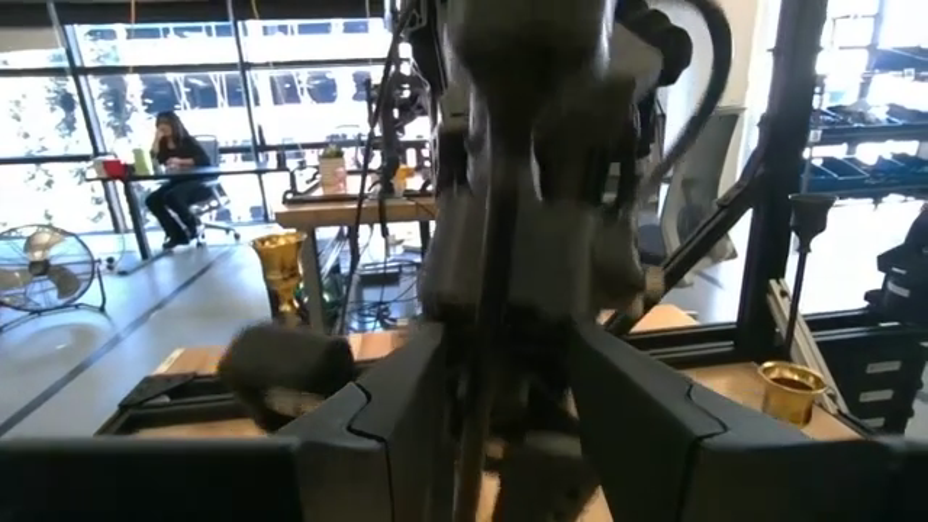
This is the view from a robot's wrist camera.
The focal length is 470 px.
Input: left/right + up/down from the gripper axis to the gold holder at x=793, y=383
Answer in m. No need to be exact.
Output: Right by 0.18 m and down by 0.10 m.
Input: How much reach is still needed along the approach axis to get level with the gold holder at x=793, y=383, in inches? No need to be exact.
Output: 5 in.
